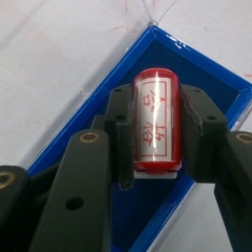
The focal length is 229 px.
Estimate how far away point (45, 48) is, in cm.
17.6
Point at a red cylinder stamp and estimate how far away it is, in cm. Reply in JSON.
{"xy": [155, 120], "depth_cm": 10.2}
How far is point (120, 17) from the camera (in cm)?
17.8
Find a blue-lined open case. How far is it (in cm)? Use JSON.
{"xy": [215, 88], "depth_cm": 14.4}
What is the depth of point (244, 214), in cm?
6.5
